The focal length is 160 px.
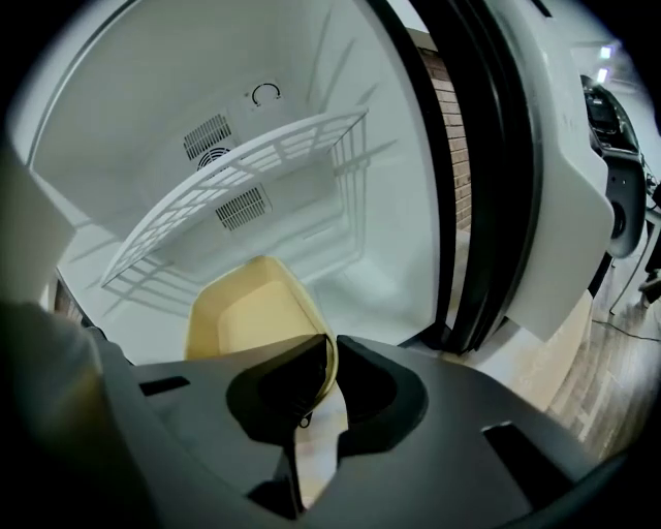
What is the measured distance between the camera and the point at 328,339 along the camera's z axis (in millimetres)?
101

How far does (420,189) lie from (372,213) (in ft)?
0.290

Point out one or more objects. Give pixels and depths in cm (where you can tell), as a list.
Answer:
- shallow yellow container [248,311]
- wire shelf [239,175]
- fridge door [558,207]
- open white fridge [341,238]: 31.4 cm

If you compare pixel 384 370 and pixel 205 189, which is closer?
pixel 384 370

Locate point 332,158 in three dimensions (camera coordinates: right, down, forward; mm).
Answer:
(0, -156, 214)

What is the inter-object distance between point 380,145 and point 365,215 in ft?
0.345

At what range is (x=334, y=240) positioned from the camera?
1.025ft

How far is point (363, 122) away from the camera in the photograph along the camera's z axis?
0.104 meters

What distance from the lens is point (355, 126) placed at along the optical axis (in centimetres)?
11.5

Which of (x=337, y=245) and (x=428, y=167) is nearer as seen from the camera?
(x=428, y=167)

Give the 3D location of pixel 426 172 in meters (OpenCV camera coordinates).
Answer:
(0.060, -0.057, 0.084)

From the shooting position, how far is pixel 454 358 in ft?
0.482

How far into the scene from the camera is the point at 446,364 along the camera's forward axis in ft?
0.187

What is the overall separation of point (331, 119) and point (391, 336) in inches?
8.60

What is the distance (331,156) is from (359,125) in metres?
0.115

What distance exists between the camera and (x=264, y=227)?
0.907ft

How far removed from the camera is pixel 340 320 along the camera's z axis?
0.818 feet

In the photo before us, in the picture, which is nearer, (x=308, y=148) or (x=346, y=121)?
(x=346, y=121)
